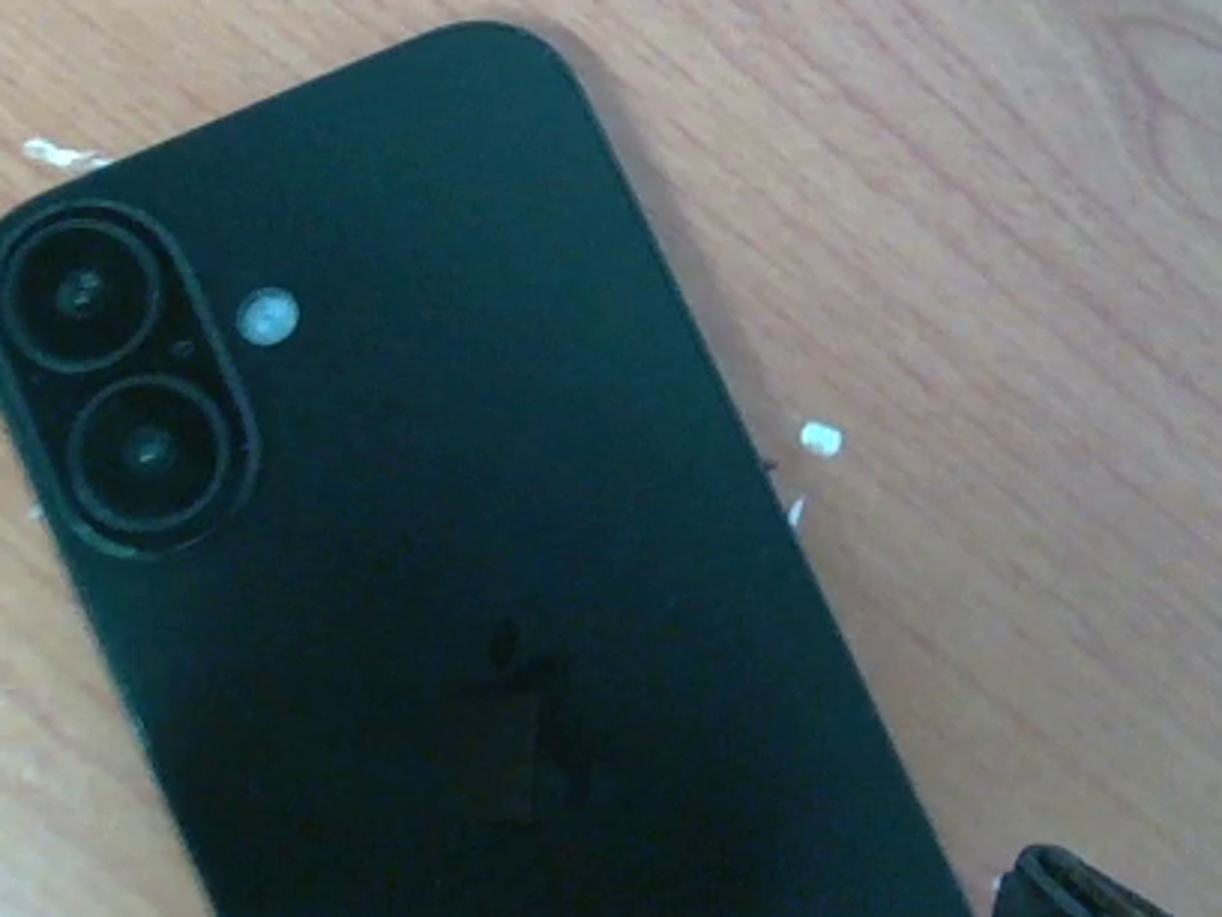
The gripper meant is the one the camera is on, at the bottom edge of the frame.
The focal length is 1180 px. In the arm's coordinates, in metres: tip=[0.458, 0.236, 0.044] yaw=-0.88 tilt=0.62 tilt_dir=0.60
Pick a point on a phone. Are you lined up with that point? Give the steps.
Phone: at (468, 663)
Spot straight below the gripper: (470, 827)
Error right in the picture ≈ 0.001 m
Error up in the picture ≈ 0.016 m
Picture right, in the arm's axes = (cos(yaw), sin(yaw)) = (cos(-0.88), sin(-0.88)) = (0.637, -0.771)
Picture up, in the arm's axes = (-sin(yaw), cos(yaw)) = (0.771, 0.637)
Move = error right × picture right + error up × picture up = 0.001 × (0.637, -0.771) + 0.016 × (0.771, 0.637) = (0.013, 0.009) m
Goal = tip + move = (0.458, 0.236) + (0.013, 0.009) = (0.471, 0.245) m
Length of the move = √(0.013² + 0.009²) = 0.016 m
Lined up (within 0.02 m)? 0.016 < 0.02, so yes
